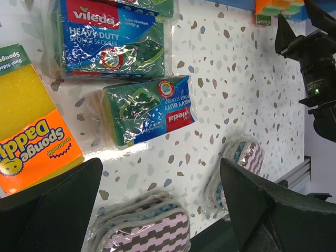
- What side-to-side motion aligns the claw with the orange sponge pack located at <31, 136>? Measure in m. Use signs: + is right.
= -0.115
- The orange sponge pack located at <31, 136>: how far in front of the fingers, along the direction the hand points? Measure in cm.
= 3.4
